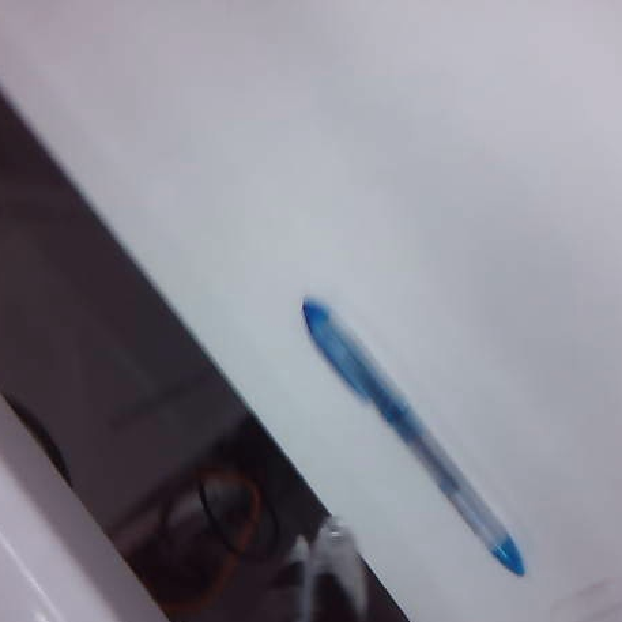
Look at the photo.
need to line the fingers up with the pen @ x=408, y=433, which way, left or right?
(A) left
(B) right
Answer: (B) right
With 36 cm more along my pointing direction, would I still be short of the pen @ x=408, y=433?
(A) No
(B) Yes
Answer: (A) No
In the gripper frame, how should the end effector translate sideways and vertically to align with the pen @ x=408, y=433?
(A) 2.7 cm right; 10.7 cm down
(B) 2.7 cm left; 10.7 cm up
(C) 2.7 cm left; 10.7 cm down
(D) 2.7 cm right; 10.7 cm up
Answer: (A) 2.7 cm right; 10.7 cm down
